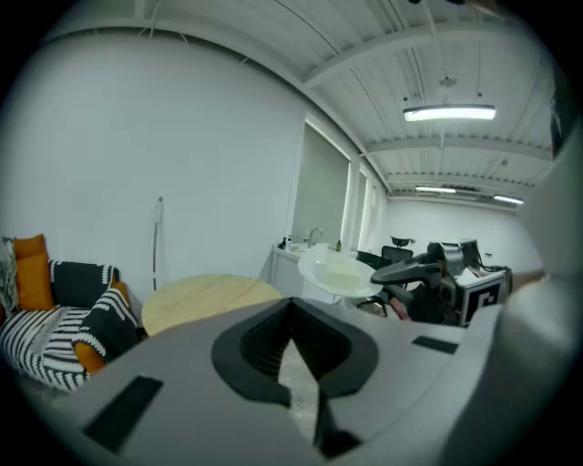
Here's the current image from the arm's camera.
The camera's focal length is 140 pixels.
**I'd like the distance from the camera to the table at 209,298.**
0.504 m

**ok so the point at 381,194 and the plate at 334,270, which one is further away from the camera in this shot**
the point at 381,194

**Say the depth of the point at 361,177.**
2.925 m

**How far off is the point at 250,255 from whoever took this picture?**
1.249 m

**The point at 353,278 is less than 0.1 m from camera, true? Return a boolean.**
false

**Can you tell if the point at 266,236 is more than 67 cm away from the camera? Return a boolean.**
true

